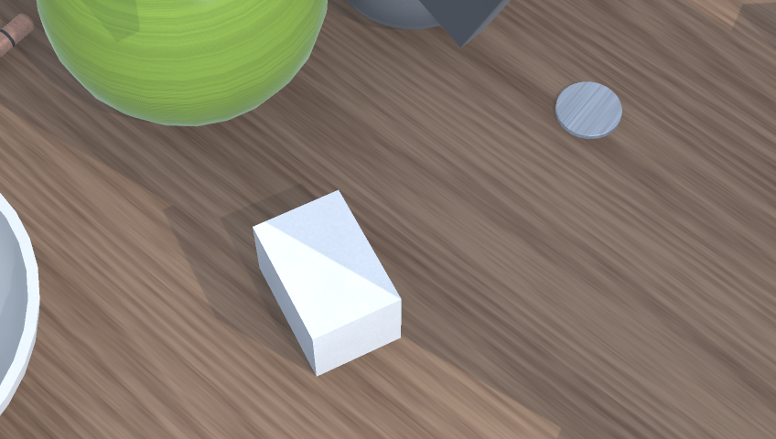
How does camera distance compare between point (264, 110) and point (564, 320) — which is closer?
point (564, 320)

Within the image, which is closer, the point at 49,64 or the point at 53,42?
the point at 53,42

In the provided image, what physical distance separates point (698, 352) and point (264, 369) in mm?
121

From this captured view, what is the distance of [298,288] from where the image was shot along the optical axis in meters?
0.378

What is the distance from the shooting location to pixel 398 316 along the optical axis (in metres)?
0.385

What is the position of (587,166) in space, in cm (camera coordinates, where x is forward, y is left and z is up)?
(42.6, -6.0, 1.6)

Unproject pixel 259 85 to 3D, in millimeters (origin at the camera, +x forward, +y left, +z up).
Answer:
(397, 36, 38)

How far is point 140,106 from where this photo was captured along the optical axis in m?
0.396

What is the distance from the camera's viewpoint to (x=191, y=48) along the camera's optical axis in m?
0.378

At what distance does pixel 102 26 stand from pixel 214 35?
1.19 inches

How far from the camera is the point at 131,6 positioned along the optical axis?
1.225ft

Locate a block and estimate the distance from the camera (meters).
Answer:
[328,282], 0.379 meters

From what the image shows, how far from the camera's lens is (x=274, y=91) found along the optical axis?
409 mm

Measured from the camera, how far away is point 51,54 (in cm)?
44.7

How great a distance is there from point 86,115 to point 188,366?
0.301 feet

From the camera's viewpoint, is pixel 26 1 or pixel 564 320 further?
pixel 26 1

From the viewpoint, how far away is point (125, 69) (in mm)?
384

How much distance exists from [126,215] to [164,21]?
0.228 ft
